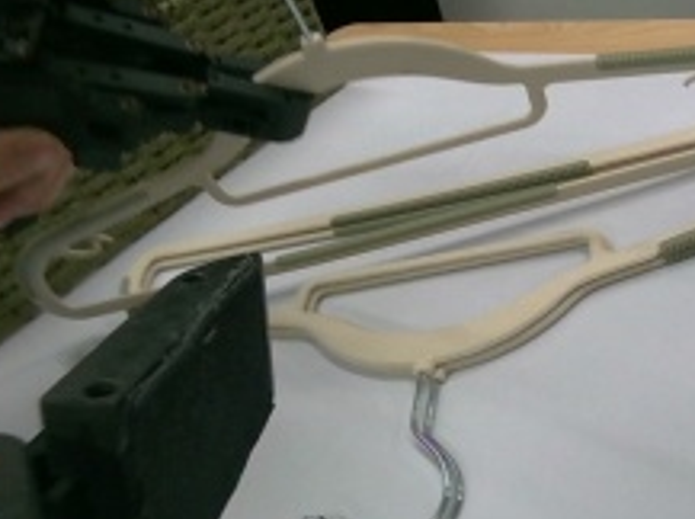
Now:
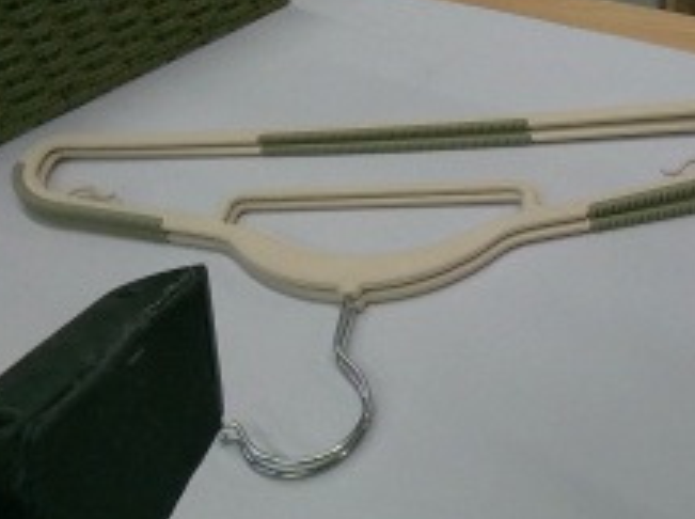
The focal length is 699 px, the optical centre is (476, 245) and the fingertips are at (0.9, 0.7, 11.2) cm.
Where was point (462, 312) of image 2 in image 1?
[539, 372]
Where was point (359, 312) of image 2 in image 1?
[441, 382]
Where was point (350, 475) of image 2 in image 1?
out of view
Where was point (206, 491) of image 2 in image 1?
out of view
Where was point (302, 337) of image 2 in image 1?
[383, 421]
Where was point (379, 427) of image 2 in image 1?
[466, 506]
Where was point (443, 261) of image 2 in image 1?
[515, 323]
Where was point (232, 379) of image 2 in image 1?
[320, 471]
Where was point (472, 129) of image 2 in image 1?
[534, 180]
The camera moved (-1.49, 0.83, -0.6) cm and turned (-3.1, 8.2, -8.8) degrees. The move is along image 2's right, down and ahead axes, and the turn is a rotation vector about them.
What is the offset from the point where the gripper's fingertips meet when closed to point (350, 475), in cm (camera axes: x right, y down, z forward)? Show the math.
Same point in image 1: out of view, so can't triangulate
Depth ≈ 23.0 cm
Right of the camera = (x - centre x) * depth / focal length = (350 - 476) * 23.0 / 699 = -4.1 cm
Down from the camera = (y - centre y) * depth / focal length = (475 - 245) * 23.0 / 699 = 7.6 cm
Offset = (right, down, depth) - fingertips = (-4.1, 7.6, 23.0) - (0.9, 0.7, 11.2) = (-5.0, 6.9, 11.8) cm
Would closing now pinch that exact spot? no
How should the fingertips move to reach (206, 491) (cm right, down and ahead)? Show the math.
Same point in image 1: out of view, so can't triangulate
Depth ≈ 23.0 cm
Right of the camera = (x - centre x) * depth / focal length = (206 - 476) * 23.0 / 699 = -8.9 cm
Down from the camera = (y - centre y) * depth / focal length = (491 - 245) * 23.0 / 699 = 8.1 cm
Offset = (right, down, depth) - fingertips = (-8.9, 8.1, 23.0) - (0.9, 0.7, 11.2) = (-9.8, 7.4, 11.8) cm
Would closing now pinch that exact spot? no
